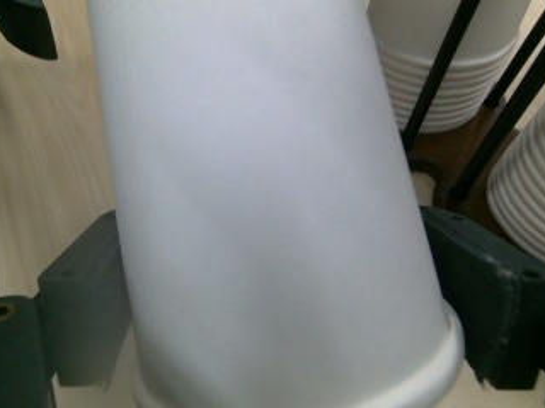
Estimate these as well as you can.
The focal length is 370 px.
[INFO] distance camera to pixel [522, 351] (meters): 0.07
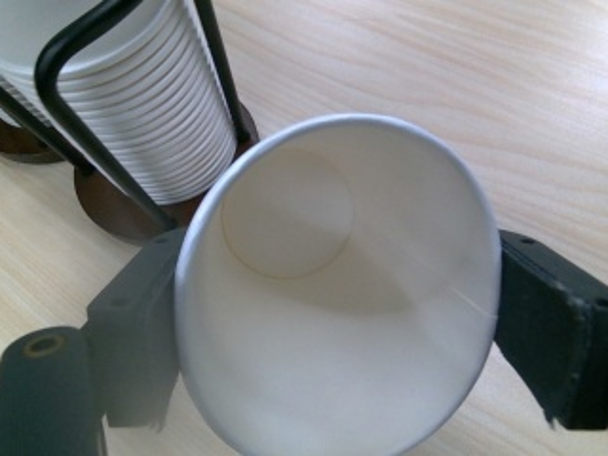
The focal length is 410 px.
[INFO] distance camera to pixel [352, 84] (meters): 0.25
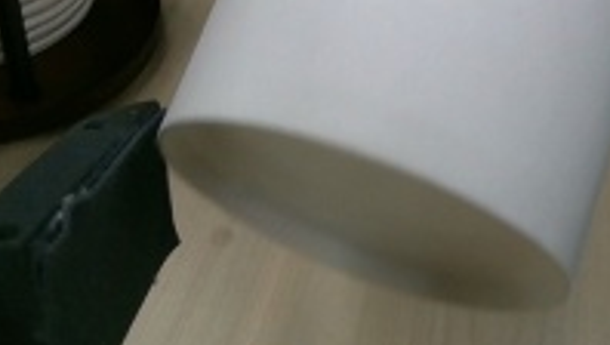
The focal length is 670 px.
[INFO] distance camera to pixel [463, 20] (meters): 0.07
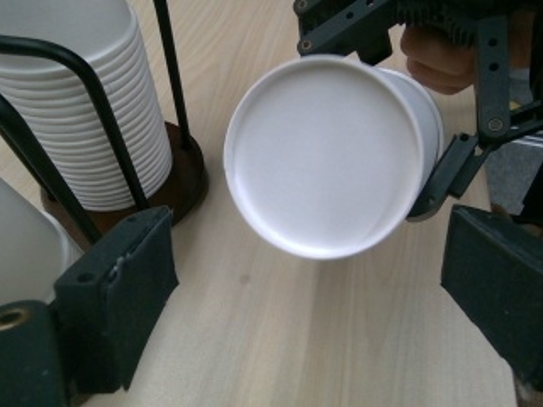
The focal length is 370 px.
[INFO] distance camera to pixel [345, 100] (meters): 0.09
